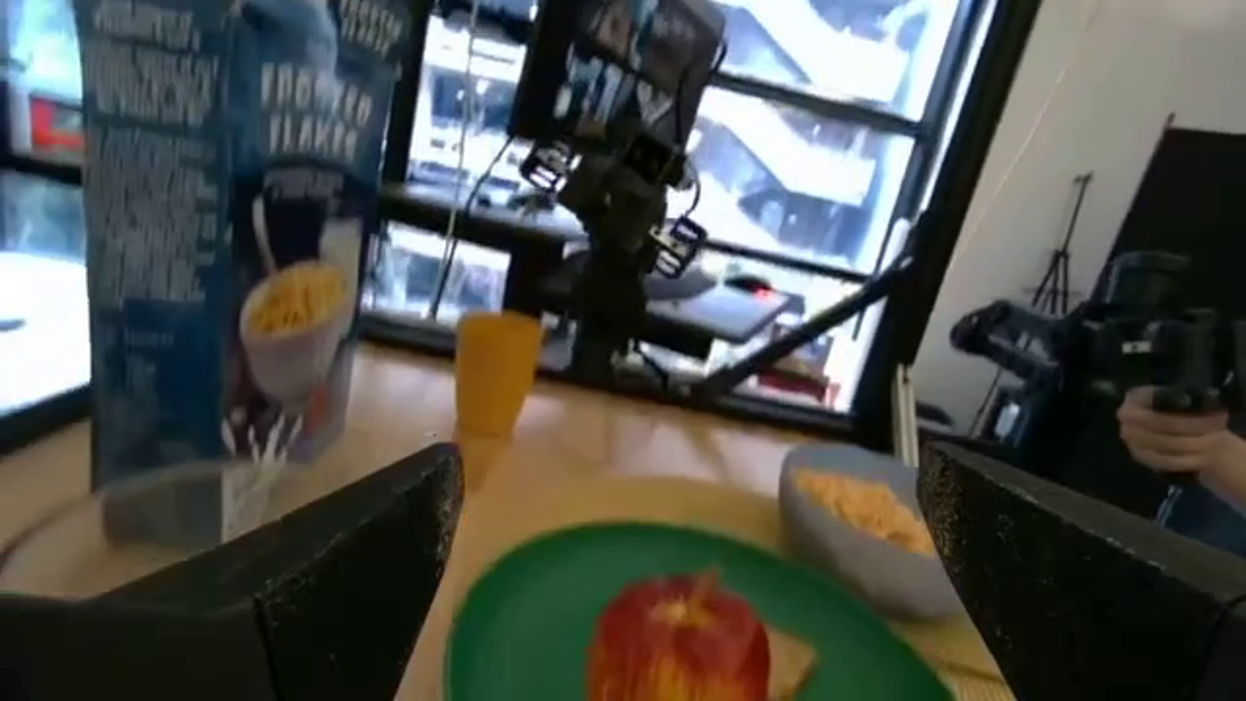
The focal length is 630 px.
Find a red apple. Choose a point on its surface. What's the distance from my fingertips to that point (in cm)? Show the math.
Where the fingertips would meet: pixel (687, 467), depth ≈ 11.0 cm
Red apple: pixel (682, 651), depth ≈ 23.9 cm
Ahead = object depth − fingertip depth = 23.9 − 11.0 = 12.9 cm
Right of the fingertips ≈ 1.0 cm
Down from the fingertips ≈ 9.3 cm
Straight-line distance = √(ahead² + right² + down²) = √(12.9² + 1.0² + 9.3²) = 15.9 cm
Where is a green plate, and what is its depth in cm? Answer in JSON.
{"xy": [526, 622], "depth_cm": 34.0}
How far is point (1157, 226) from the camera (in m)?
2.551
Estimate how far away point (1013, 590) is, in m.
0.083
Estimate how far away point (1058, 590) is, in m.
0.076
